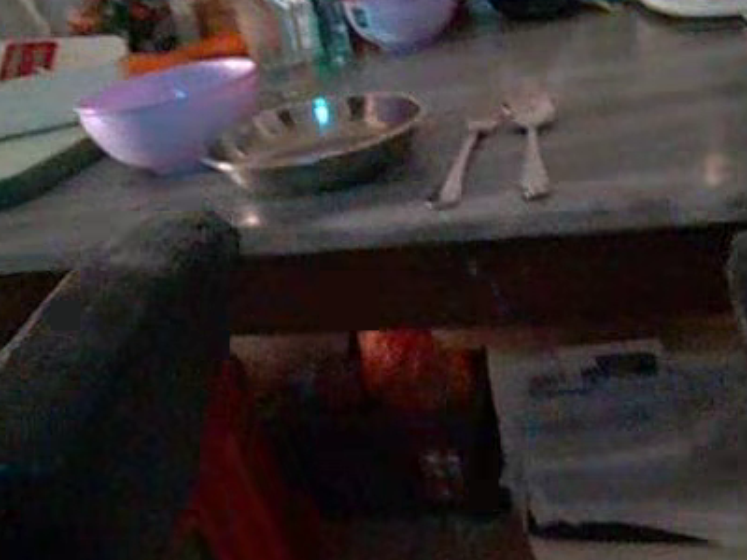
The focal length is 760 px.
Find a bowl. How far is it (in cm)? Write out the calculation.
Position in the image: (137, 118)
Edge pixels: (94, 139), (256, 100)
Size in the image = sqrt((256 - 94)^2 + (139 - 100)^2) = 167 px
Real size: about 12.0 cm
Depth = focal length * real size / size in the image = 760 * 12.0 / 167 = 54.6 cm
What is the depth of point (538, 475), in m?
0.86
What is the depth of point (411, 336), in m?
1.10
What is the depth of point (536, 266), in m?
0.42
